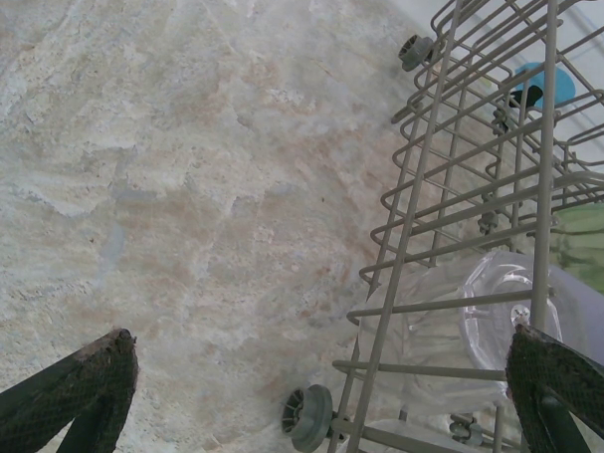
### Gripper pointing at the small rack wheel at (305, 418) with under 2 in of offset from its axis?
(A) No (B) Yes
(A)

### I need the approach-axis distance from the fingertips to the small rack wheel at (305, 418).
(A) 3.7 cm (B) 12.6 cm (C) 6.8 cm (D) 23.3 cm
(C)

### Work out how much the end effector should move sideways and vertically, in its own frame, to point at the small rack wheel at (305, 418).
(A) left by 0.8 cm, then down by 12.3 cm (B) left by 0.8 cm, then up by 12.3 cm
(A)

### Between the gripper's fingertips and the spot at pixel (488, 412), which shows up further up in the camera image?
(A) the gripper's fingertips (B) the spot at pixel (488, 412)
(A)

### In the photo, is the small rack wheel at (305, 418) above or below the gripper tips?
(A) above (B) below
(B)

